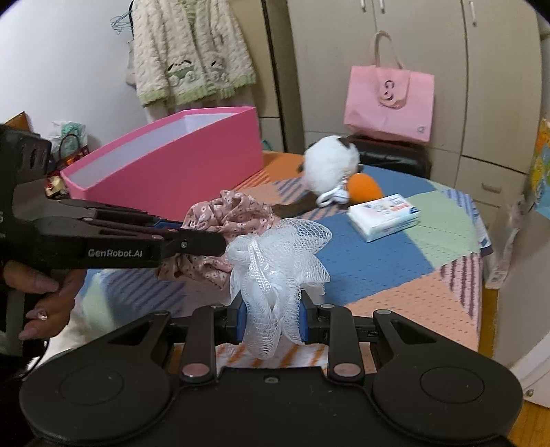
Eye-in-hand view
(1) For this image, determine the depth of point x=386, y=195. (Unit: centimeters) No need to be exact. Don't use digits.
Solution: thirty-two centimetres
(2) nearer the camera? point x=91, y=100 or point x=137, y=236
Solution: point x=137, y=236
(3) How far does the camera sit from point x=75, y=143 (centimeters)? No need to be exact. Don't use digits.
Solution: ninety-nine centimetres
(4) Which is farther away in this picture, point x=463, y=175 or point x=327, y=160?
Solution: point x=463, y=175
